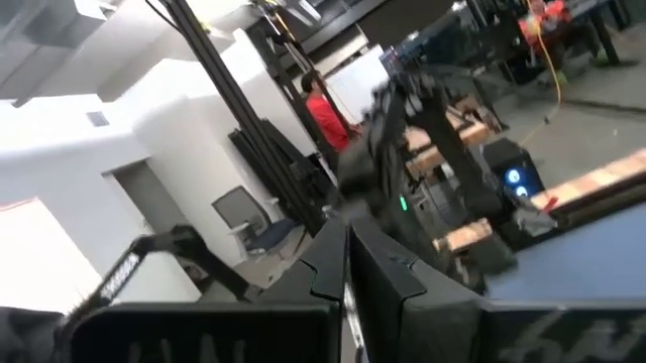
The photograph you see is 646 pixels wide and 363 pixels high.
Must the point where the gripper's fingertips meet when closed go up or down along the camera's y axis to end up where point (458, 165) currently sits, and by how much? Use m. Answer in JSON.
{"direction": "up", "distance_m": 0.042}

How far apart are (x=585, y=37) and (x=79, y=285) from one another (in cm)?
624.8

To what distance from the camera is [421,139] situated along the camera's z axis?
1.85 metres

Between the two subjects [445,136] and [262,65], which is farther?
[262,65]

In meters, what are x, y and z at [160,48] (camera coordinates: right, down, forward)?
(-1.954, -1.578, 3.967)

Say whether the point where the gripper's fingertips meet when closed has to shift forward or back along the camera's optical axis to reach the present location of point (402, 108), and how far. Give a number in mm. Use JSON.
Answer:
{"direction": "forward", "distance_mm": 369}

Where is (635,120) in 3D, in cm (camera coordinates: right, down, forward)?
(239.0, -43.8, 246.8)

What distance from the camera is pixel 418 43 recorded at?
4.33m

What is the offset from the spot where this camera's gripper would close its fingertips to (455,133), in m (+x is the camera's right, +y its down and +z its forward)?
(0.233, -0.099, 0.482)

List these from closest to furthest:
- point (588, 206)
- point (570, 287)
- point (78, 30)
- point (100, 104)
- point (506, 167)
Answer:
point (570, 287) → point (588, 206) → point (506, 167) → point (78, 30) → point (100, 104)

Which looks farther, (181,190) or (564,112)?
(181,190)

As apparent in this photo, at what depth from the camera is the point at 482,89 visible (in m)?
4.23

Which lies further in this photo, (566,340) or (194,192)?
(194,192)

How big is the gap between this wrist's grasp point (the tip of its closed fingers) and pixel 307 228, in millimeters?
653

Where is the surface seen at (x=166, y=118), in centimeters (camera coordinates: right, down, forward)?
(-203.8, -78.5, 428.6)

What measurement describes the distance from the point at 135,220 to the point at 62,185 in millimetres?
848

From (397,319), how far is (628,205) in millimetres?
780

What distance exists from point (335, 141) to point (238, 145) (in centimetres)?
193.3

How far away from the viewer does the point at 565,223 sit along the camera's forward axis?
0.64 meters

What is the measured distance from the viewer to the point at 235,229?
3.41m

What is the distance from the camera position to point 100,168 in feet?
12.82

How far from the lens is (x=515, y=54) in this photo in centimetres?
365.1

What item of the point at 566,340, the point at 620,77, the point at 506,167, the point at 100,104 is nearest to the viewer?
the point at 566,340

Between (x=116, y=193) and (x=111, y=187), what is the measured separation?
0.298 ft

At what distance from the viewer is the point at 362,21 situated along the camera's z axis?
449.4cm

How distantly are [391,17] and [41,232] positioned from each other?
15.559ft

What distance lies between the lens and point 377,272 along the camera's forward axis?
7.3cm
